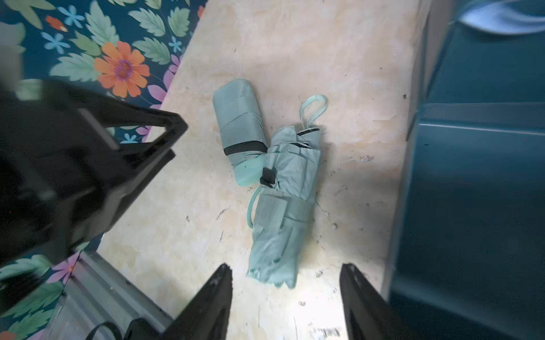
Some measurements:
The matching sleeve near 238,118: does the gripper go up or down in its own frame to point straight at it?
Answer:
up
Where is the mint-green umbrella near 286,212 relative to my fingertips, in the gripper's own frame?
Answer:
0.006 meters right, then 0.037 meters down, then 0.092 meters forward
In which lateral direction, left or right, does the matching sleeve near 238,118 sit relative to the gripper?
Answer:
left
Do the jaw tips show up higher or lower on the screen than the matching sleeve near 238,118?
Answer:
lower
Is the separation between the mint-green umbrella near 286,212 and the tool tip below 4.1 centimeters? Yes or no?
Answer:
no
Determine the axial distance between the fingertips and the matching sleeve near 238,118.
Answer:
0.216 meters
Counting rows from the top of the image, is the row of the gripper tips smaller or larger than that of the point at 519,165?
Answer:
larger
